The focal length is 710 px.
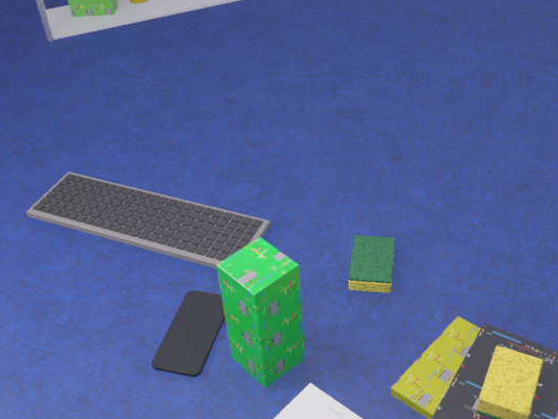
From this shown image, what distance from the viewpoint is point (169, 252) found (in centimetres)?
118.4

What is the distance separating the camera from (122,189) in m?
1.316

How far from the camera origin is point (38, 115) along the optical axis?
157.2 cm

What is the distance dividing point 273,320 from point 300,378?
12.5 centimetres

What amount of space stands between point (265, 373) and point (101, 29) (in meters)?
1.254

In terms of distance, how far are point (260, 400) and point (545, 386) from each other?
0.374 m

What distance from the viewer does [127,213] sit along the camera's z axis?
126.1 centimetres

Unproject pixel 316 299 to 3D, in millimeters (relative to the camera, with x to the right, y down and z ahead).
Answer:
(58, 141, 1096)

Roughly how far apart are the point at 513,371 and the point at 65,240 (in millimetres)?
772

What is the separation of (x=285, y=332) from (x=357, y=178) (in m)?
0.466

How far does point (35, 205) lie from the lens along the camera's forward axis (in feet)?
4.253

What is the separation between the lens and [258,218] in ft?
4.042

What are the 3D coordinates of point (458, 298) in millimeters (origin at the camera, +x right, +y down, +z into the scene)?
(274, 136, 1079)

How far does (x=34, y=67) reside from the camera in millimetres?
1752

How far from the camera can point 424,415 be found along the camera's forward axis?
0.922m

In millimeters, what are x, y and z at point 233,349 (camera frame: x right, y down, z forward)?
(-65, 199, 999)

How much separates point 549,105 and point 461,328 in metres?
0.667

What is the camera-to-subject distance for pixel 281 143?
4.686 feet
